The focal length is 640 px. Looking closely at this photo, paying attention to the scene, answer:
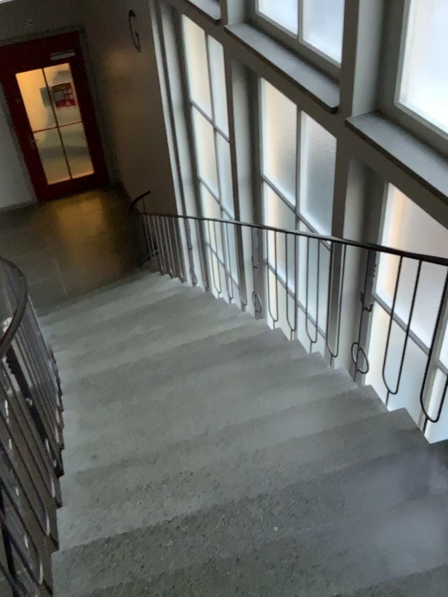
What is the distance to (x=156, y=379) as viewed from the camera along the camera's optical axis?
4.09 metres

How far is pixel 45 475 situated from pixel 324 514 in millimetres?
1061

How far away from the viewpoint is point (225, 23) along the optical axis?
4.61 meters

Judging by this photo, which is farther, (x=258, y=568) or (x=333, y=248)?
(x=333, y=248)

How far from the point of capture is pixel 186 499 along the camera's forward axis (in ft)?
8.47

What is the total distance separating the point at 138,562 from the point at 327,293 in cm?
198

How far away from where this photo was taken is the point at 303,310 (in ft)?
14.9

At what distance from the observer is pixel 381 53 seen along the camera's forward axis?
10.2ft

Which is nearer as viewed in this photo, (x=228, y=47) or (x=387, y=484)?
(x=387, y=484)

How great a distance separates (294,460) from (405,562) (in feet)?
2.71

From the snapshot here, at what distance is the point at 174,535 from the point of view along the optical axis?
234 centimetres

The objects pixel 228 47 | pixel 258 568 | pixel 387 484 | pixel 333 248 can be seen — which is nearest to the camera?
pixel 258 568

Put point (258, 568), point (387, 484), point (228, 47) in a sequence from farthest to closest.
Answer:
point (228, 47) > point (387, 484) > point (258, 568)

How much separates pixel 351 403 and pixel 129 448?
3.75 feet

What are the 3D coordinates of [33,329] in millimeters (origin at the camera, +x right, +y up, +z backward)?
(-937, -150, -3156)

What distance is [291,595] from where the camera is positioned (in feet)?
6.32

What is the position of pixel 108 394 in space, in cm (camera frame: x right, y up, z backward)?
(-72, -60, -399)

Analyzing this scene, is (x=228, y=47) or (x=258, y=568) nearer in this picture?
(x=258, y=568)

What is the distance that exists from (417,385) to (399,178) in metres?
0.99

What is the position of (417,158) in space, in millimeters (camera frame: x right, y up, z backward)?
(900, 654, -2976)

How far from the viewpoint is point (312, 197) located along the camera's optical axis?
4.65 m

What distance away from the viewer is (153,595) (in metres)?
2.03

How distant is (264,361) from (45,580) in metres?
2.24
